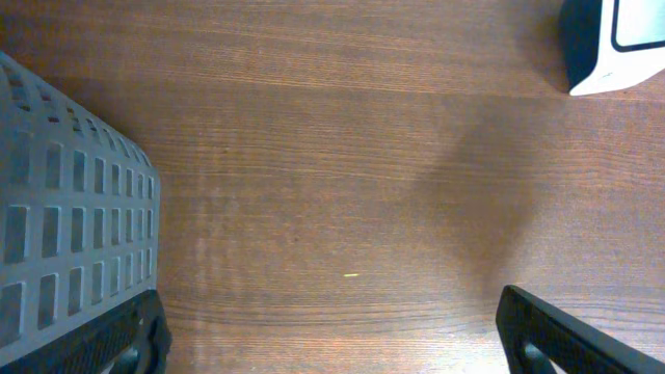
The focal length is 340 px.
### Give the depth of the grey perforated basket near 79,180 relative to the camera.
It's 0.202 m away.

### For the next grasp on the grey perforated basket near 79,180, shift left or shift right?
Left, I think.

